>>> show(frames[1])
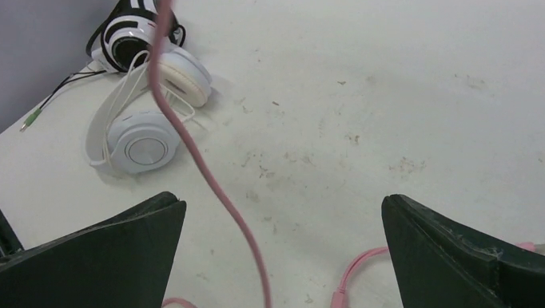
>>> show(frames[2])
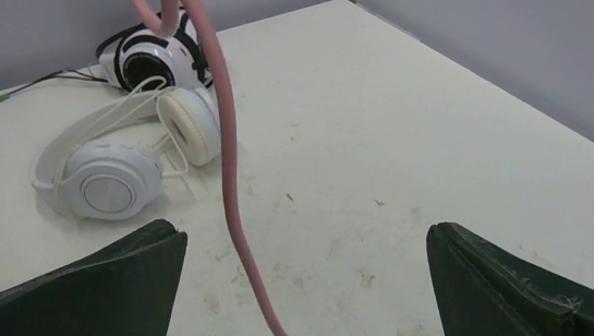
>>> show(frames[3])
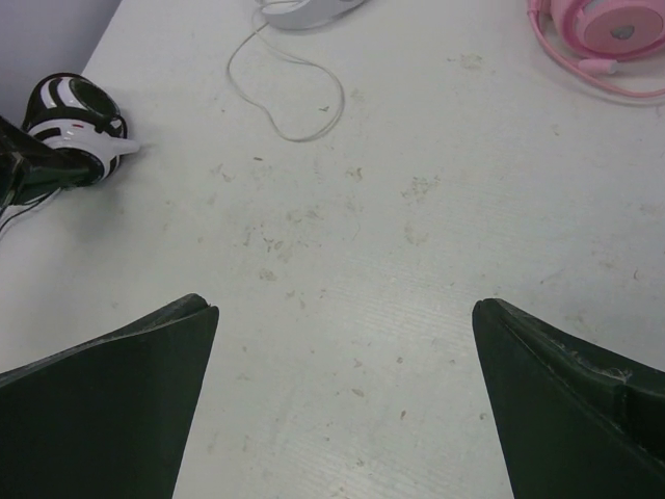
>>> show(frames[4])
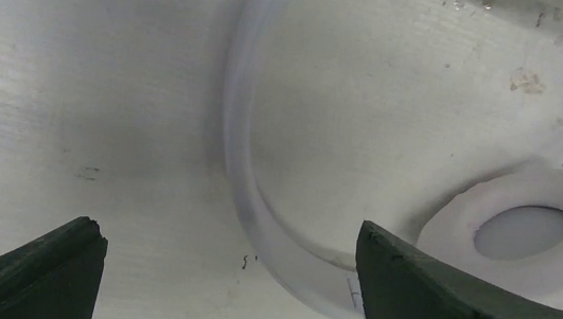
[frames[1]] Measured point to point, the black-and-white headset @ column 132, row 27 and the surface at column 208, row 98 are 149 mm apart.
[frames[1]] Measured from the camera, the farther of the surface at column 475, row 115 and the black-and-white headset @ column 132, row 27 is the black-and-white headset @ column 132, row 27.
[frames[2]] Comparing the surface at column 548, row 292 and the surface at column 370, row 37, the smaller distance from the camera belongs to the surface at column 548, row 292.
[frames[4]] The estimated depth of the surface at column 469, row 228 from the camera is 219 mm.
